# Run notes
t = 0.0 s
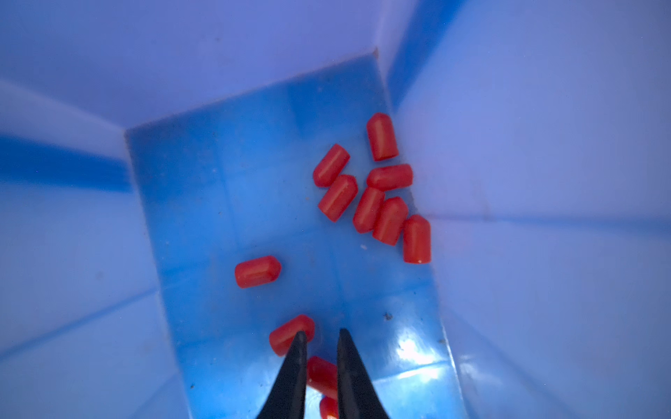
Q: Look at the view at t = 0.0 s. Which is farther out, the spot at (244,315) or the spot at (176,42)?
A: Farther: the spot at (244,315)
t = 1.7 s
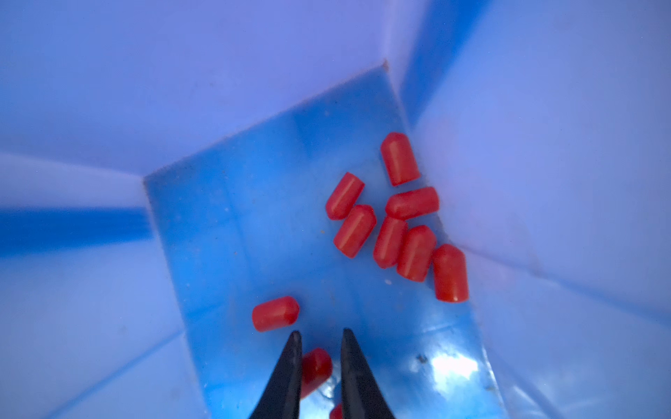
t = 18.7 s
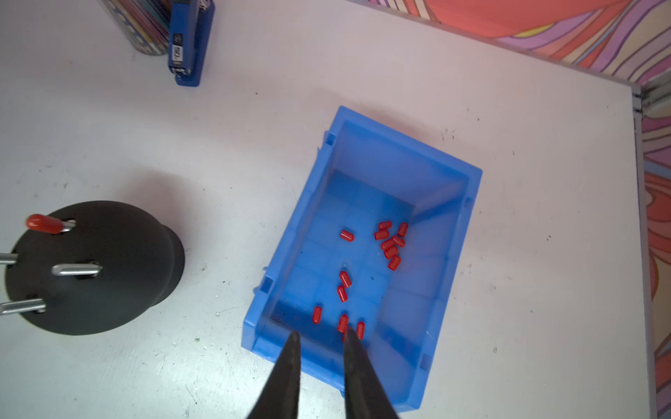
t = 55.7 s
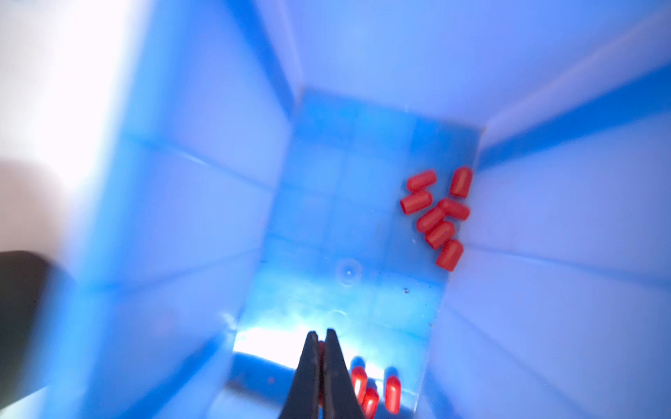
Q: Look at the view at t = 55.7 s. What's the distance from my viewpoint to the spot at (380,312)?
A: I'd say 16.1 cm.
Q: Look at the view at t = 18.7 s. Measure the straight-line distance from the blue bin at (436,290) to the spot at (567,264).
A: Around 28.0 cm, point to point.
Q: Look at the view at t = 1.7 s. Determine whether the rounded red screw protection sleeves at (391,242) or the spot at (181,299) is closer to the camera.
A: The rounded red screw protection sleeves at (391,242) is in front.
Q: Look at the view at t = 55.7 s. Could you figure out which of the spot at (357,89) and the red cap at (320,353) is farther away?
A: The spot at (357,89) is more distant.
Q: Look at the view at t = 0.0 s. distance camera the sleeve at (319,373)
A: Estimated at 10.2 cm.
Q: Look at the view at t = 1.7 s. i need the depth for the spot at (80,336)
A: Looks like 7.8 cm.
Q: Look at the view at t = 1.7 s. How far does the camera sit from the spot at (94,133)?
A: Roughly 7.8 cm from the viewpoint.
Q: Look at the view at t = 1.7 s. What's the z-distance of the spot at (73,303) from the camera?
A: Roughly 7.9 cm.
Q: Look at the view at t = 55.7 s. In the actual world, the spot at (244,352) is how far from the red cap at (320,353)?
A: It comes to 11.4 cm.
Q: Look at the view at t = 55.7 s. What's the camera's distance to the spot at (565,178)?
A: Estimated at 9.3 cm.
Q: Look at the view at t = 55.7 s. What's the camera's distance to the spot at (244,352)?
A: 16.7 cm.
